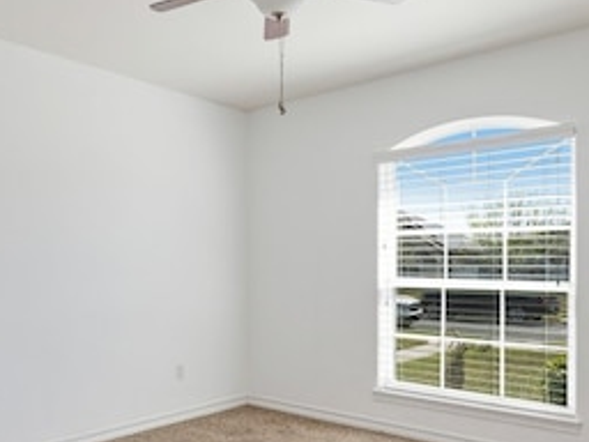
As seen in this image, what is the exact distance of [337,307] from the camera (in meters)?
4.70

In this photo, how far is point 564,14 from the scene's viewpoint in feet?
11.8

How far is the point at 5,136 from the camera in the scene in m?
3.57

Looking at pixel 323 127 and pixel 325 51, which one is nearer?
pixel 325 51

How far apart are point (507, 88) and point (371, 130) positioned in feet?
3.14

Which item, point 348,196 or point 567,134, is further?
point 348,196

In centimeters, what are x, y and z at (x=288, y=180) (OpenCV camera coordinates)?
(-7, -30, 507)

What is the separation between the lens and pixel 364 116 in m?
4.69

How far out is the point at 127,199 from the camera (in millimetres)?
4303

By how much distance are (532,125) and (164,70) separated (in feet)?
7.68

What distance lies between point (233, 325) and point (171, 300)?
71 centimetres

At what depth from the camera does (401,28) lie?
3.68 metres

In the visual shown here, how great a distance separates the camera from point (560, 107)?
3856 mm

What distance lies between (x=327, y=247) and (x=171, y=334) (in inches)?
53.4

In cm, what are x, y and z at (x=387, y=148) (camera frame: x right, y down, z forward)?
(62, -48, 455)

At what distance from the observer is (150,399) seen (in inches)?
171

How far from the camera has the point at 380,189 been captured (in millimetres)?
4597

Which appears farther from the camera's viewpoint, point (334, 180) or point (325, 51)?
point (334, 180)

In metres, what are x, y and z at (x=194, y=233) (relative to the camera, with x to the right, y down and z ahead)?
(-0.80, 0.11, 4.81)

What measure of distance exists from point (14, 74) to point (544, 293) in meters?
3.40

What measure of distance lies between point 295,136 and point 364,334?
64.9 inches
